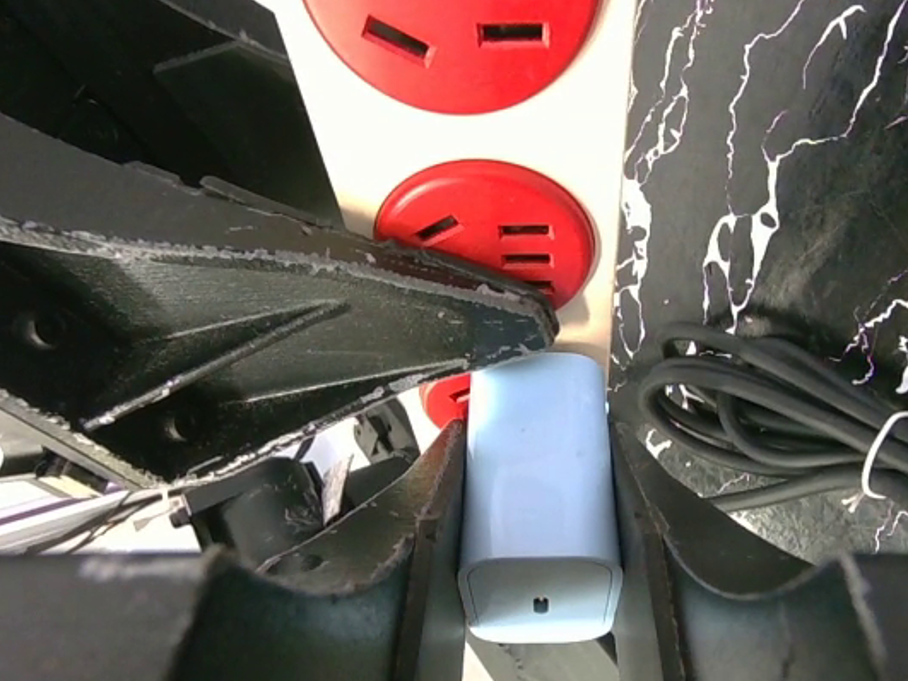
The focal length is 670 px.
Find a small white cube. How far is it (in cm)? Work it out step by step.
Location: (539, 515)
Endpoints: (465, 497), (614, 497)
Apparent size = 614 - 465 = 149 px
Real size ~ 2.6 cm
Distance = focal length * real size / apparent size = 670 * 2.6 / 149 = 11.7 cm
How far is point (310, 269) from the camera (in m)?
0.100
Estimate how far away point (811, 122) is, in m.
0.220
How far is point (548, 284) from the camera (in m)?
0.118
